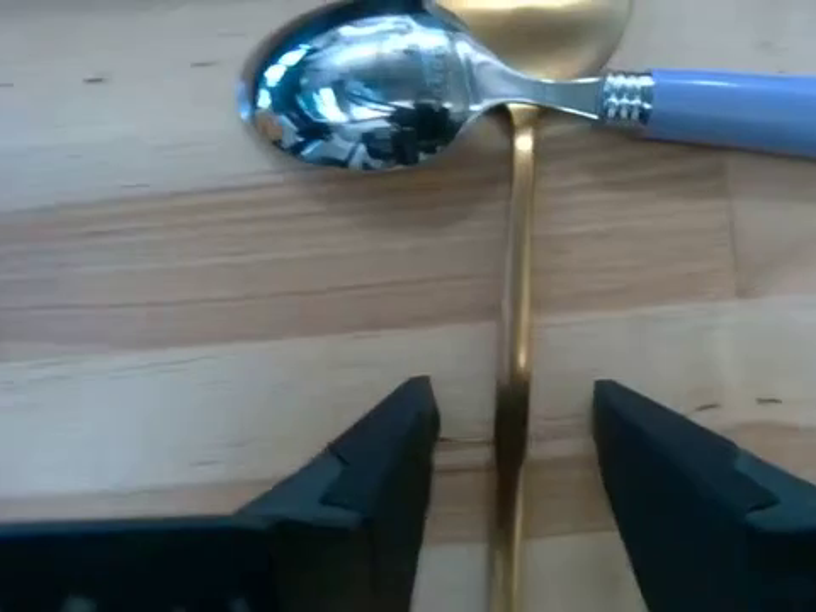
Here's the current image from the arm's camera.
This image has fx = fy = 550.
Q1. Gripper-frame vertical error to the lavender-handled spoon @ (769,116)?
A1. 5.3 cm up

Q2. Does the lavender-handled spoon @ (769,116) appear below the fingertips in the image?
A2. no

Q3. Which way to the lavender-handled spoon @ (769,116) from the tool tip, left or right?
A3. right

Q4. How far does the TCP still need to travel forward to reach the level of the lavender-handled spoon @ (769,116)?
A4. 1.0 cm

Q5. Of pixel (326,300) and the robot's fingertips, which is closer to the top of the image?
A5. pixel (326,300)

